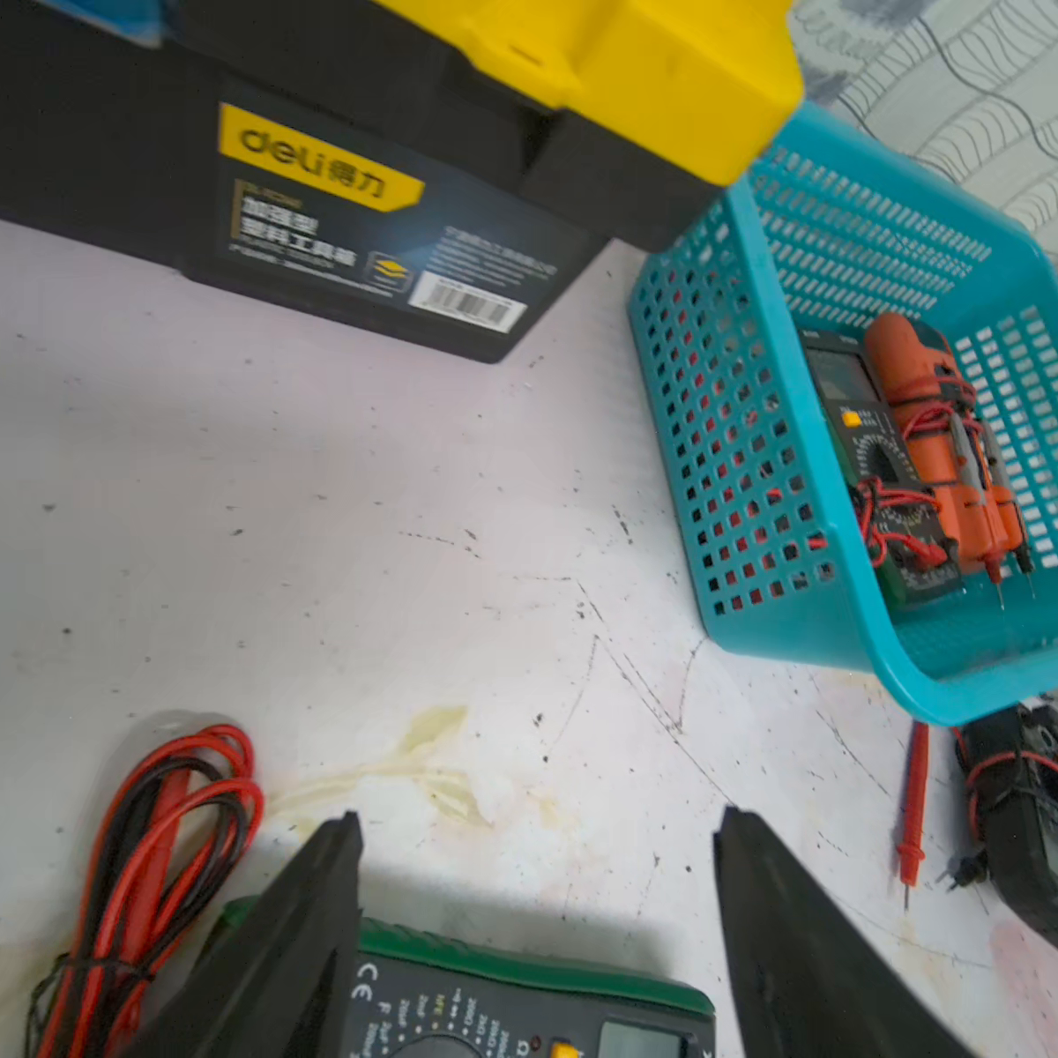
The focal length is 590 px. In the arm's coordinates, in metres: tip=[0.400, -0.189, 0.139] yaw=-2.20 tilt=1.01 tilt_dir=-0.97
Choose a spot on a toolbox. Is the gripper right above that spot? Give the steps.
Toolbox: at (391, 163)
Where the gripper would land: (365, 840)
Offset right in the image ≈ -0.036 m, after correcting for the viewing angle (in raw pixels, the point is right of the landing spot)
Offset up in the image ≈ 0.163 m
Image right, in the arm's axes = (cos(yaw), sin(yaw)) = (cos(-2.20), sin(-2.20)) = (-0.589, -0.808)
Image up, in the arm's axes = (-sin(yaw), cos(yaw)) = (0.808, -0.589)
Move = offset right × image right + offset up × image up = -0.036 × (-0.589, -0.808) + 0.163 × (0.808, -0.589) = (0.153, -0.067) m
New position = tip + move = (0.400, -0.189) + (0.153, -0.067) = (0.553, -0.256) m
Distance to move = √(0.153² + (-0.067)²) = 0.167 m
Lined up (within 0.02 m)? 0.167 ≥ 0.02, so no
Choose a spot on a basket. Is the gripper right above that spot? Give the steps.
Basket: at (844, 236)
Where the gripper would land: (365, 840)
Offset right in the image ≈ 0.222 m
Offset up in the image ≈ 0.293 m
Image right, in the arm's axes = (cos(yaw), sin(yaw)) = (cos(-2.20), sin(-2.20)) = (-0.589, -0.808)
Image up, in the arm's axes = (-sin(yaw), cos(yaw)) = (0.808, -0.589)
Move = offset right × image right + offset up × image up = 0.222 × (-0.589, -0.808) + 0.293 × (0.808, -0.589) = (0.106, -0.352) m
New position = tip + move = (0.400, -0.189) + (0.106, -0.352) = (0.506, -0.541) m
Distance to move = √(0.106² + (-0.352)²) = 0.368 m
Lined up (within 0.02 m)? 0.368 ≥ 0.02, so no
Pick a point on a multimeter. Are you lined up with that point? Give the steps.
Multimeter: at (873, 453)
Where the gripper would land: (365, 840)
Offset right in the image ≈ 0.267 m
Offset up in the image ≈ 0.189 m
Image right, in the arm's axes = (cos(yaw), sin(yaw)) = (cos(-2.20), sin(-2.20)) = (-0.589, -0.808)
Image up, in the arm's axes = (-sin(yaw), cos(yaw)) = (0.808, -0.589)
Move = offset right × image right + offset up × image up = 0.267 × (-0.589, -0.808) + 0.189 × (0.808, -0.589) = (-0.005, -0.327) m
New position = tip + move = (0.400, -0.189) + (-0.005, -0.327) = (0.395, -0.516) m
Distance to move = √((-0.005)² + (-0.327)²) = 0.327 m
Lined up (within 0.02 m)? 0.327 ≥ 0.02, so no
